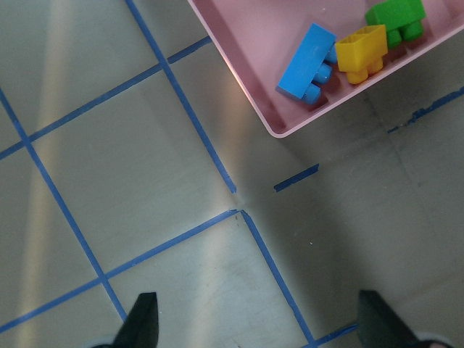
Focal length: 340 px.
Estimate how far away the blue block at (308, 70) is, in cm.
45.0
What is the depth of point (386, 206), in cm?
49.9
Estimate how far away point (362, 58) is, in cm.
43.0
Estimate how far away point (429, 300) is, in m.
0.507
